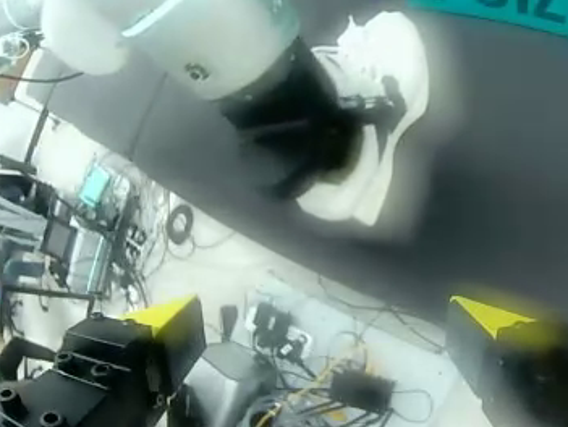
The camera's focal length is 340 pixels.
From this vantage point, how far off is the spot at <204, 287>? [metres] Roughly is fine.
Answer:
1.55
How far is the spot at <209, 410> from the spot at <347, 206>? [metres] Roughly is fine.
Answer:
1.02
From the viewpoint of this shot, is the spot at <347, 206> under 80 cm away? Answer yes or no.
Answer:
Yes
